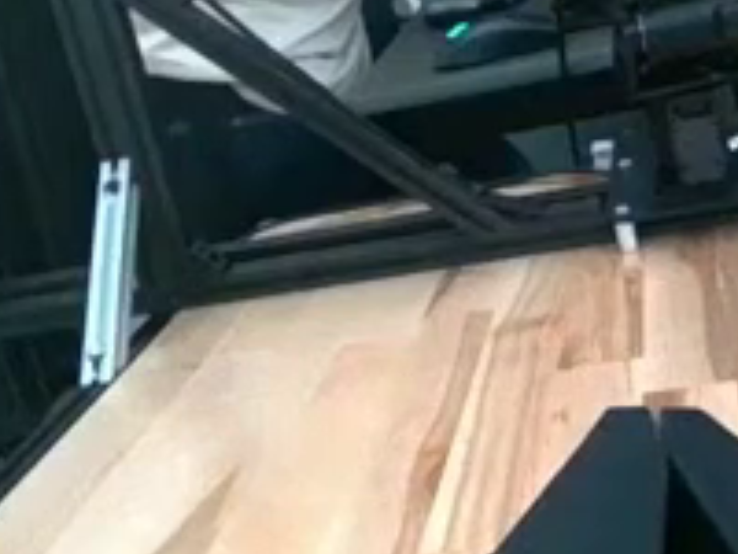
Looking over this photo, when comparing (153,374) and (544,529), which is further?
(153,374)

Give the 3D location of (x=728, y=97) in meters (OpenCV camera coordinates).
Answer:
(0.222, -0.110, 0.713)

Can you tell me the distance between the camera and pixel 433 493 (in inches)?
19.80

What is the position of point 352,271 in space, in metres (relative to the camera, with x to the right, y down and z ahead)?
(-0.007, -0.004, 0.791)

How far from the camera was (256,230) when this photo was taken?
2.959 feet

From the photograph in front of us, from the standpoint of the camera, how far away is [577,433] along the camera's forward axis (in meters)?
0.517

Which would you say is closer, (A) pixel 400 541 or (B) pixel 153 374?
(A) pixel 400 541

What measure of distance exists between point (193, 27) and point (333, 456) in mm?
314

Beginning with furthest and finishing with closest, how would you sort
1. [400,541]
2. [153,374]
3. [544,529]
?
[153,374]
[400,541]
[544,529]

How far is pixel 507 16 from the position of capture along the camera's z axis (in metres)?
1.240

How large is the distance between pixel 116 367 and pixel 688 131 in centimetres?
37.0

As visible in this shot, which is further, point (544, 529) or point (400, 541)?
point (400, 541)

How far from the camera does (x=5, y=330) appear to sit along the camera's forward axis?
860 millimetres

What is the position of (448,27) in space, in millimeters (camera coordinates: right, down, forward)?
(90, -270, 1298)

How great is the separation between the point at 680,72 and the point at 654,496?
0.664 meters

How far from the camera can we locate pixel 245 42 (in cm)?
75.2

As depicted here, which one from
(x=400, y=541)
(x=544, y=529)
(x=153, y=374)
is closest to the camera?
(x=544, y=529)

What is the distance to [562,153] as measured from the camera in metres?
1.054

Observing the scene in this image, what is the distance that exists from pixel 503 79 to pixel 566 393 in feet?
1.771

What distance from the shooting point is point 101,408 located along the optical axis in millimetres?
689

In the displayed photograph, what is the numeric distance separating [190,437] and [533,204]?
0.945ft

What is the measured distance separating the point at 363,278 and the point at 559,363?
0.733 feet

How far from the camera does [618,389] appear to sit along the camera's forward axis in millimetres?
549
